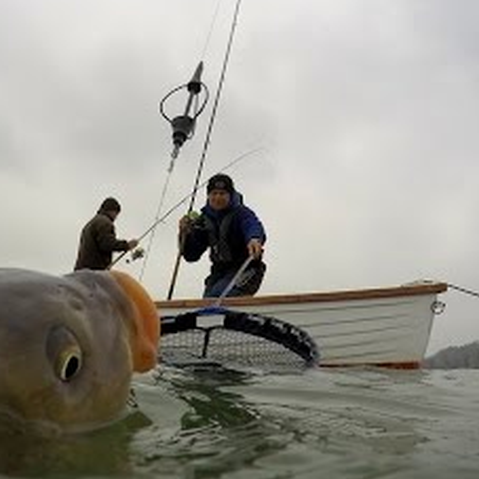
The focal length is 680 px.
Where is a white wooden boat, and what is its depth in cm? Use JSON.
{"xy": [349, 321], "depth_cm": 491.9}
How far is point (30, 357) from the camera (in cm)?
178.7
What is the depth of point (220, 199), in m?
5.470
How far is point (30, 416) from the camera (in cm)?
178.1
